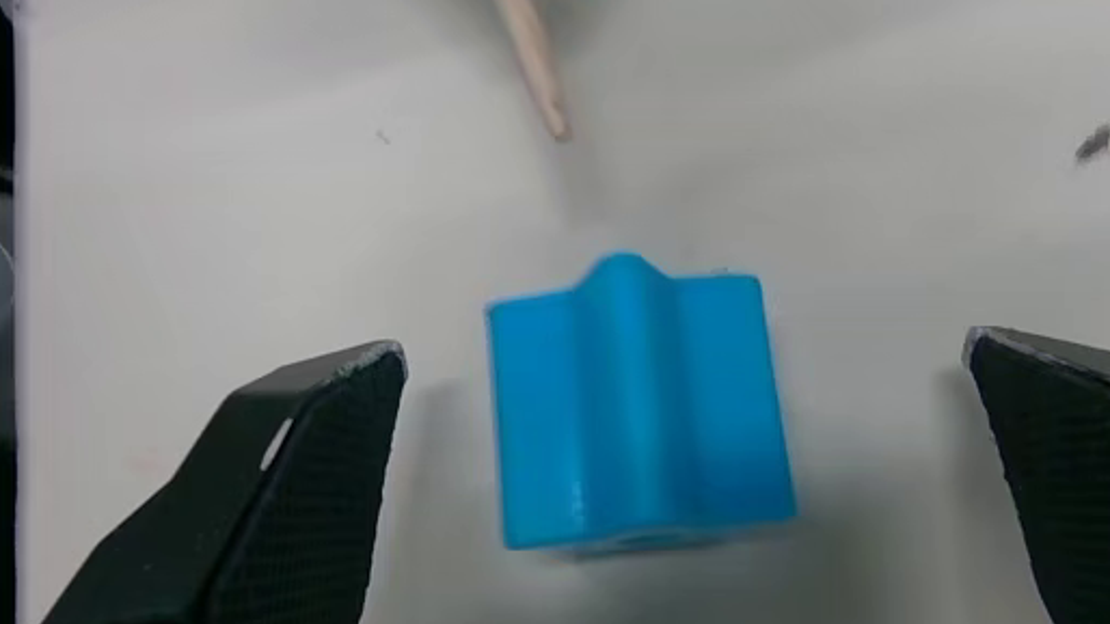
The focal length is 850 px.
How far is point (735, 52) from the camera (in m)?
0.14
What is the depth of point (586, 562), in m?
0.11
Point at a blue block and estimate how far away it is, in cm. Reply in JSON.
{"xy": [633, 378], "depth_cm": 9.1}
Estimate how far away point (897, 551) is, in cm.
10.6
